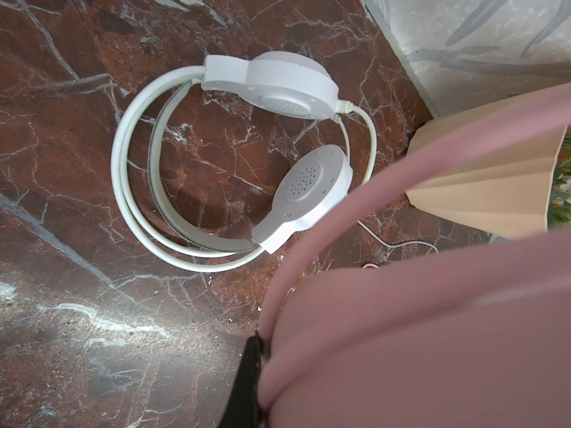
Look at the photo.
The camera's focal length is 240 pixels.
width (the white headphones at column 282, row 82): 0.211 m
